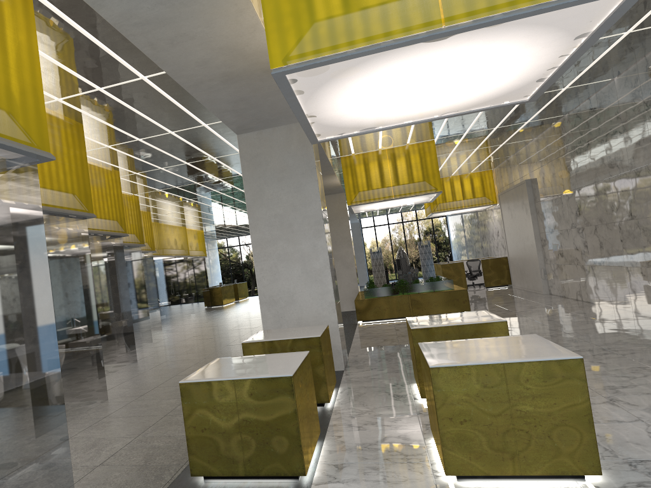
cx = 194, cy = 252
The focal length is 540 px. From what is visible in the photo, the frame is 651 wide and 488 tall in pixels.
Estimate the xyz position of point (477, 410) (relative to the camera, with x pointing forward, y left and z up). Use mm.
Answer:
(5136, -2678, -1502)

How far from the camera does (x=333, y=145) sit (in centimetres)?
1703

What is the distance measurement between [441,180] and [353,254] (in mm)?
7563

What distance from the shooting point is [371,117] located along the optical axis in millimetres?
7361

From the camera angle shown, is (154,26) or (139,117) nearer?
(154,26)

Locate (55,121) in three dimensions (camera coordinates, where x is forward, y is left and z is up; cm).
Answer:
(1068, 271, 258)

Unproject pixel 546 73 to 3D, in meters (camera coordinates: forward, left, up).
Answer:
(6.34, -4.13, 2.09)

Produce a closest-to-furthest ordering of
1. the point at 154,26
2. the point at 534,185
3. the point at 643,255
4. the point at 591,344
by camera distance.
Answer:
1. the point at 154,26
2. the point at 591,344
3. the point at 643,255
4. the point at 534,185

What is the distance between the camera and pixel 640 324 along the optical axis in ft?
40.6

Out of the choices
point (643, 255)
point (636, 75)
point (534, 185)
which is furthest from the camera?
point (534, 185)

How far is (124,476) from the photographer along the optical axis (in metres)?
6.59

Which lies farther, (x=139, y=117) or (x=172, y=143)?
(x=172, y=143)

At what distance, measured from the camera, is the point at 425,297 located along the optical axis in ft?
60.5

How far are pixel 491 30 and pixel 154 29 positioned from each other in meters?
3.68

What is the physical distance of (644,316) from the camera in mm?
13305

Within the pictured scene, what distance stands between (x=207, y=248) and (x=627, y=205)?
37366 mm

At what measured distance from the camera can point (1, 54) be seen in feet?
18.7

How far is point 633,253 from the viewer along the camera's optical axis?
1374 centimetres

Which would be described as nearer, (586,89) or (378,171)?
(586,89)

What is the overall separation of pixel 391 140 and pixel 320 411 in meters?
11.6

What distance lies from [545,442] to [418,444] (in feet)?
5.50

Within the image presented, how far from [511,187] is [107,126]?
19.5 m

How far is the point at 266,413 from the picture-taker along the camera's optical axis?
5.79 metres
